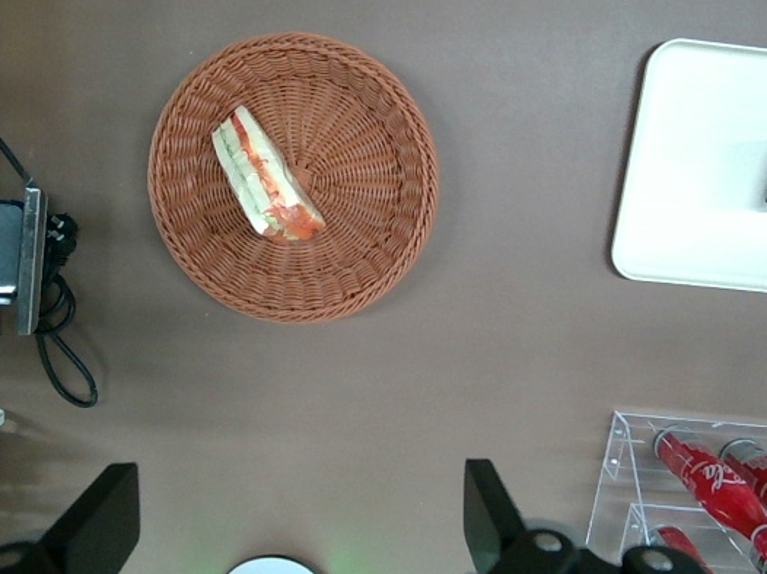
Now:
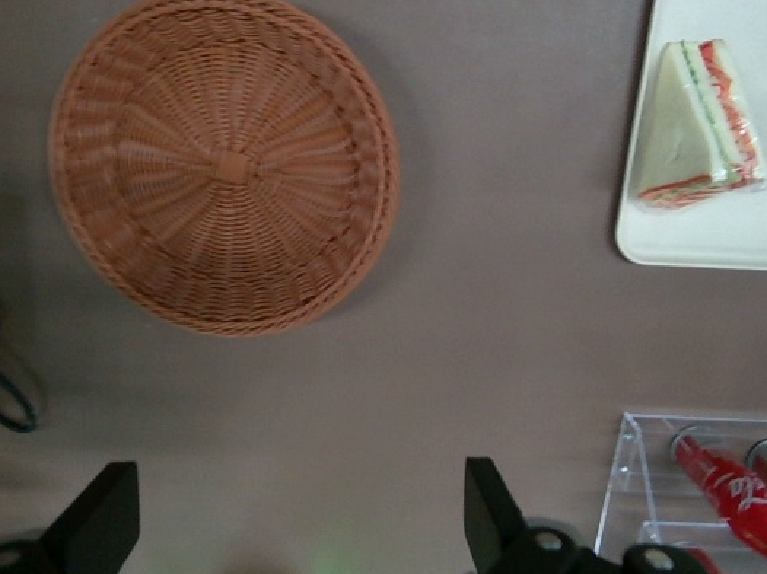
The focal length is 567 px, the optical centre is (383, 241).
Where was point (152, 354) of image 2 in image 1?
[207, 341]
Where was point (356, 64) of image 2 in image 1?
[410, 101]
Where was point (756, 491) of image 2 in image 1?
[726, 474]
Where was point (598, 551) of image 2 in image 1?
[590, 541]
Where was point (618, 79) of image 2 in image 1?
[617, 125]
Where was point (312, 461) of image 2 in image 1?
[340, 445]
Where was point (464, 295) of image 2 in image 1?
[482, 299]
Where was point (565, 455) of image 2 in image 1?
[562, 448]
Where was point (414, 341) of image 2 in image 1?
[438, 339]
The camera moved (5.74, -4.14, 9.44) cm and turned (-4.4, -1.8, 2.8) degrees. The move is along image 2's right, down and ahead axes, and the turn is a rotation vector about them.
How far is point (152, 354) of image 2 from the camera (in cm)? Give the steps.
Match in image 1: (207, 341)
Lens distortion: small
With the camera's turn undone = (207, 341) rotated by (4.4, 1.8, -2.8) degrees = (232, 304)
Disparity in x = 232 - 152 = 80 px
Pixels from centre = 232 - 383 = -151 px
Depth = (focal length * move right - pixels from centre * move ahead) / disparity = (567 * 5.74 - (-151) * 9.44) / 80 = (3254.58 - (-1425.44)) / 80 = 4680.02 / 80 = 58.5 cm
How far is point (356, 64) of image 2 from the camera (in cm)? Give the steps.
Match in image 1: (410, 101)
Lens distortion: small
With the camera's turn undone = (410, 101) rotated by (4.4, 1.8, -2.8) degrees = (421, 52)
Disparity in x = 421 - 356 = 65 px
Pixels from centre = 421 - 383 = 38 px
Depth = (focal length * move right - pixels from centre * move ahead) / disparity = (567 * 5.74 - 38 * 9.44) / 65 = (3254.58 - 358.72) / 65 = 2895.86 / 65 = 44.6 cm
